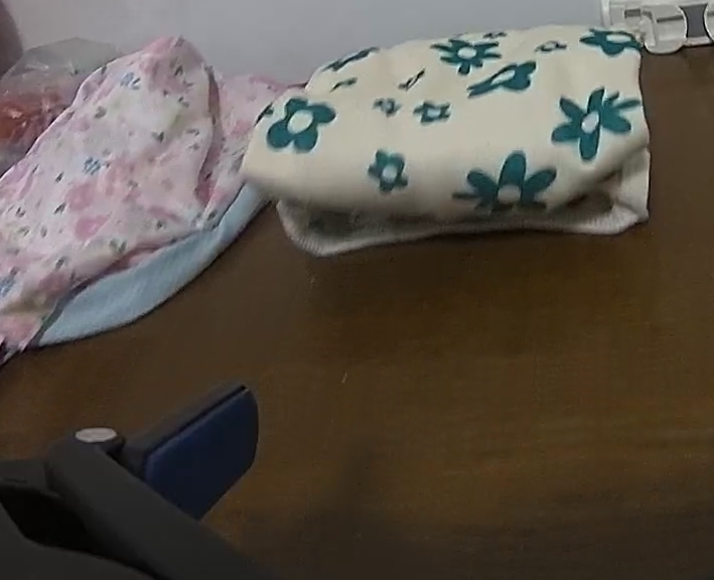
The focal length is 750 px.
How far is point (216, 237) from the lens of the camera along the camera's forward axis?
13.91 inches

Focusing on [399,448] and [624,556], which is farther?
[399,448]

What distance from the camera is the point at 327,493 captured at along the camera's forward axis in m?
0.221

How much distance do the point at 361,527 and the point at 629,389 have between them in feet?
0.295

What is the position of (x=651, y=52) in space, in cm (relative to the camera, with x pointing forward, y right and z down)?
(42.0, 17.7, -14.4)

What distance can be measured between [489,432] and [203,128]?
261 millimetres

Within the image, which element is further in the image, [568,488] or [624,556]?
[568,488]

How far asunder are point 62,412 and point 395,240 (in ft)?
0.519

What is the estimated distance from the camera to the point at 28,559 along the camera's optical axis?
0.218 ft

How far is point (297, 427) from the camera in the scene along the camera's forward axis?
0.248 meters

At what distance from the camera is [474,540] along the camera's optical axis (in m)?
0.193

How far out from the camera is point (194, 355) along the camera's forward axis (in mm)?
298

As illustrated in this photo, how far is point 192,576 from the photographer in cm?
6.9

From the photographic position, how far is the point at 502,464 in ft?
0.691

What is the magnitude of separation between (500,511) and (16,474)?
14.1 centimetres

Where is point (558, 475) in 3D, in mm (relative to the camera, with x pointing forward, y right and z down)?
(201, 54, 52)

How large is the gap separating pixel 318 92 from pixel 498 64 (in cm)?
7.6

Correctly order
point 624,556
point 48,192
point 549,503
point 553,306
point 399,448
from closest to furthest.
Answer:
1. point 624,556
2. point 549,503
3. point 399,448
4. point 553,306
5. point 48,192

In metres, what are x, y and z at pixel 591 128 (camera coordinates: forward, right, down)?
(0.255, 0.083, -0.057)

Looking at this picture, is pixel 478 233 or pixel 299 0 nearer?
pixel 478 233

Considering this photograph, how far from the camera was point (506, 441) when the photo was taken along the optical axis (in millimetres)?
217

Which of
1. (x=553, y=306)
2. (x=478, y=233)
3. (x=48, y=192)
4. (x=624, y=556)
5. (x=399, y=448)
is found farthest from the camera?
(x=48, y=192)

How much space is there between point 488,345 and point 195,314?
133mm
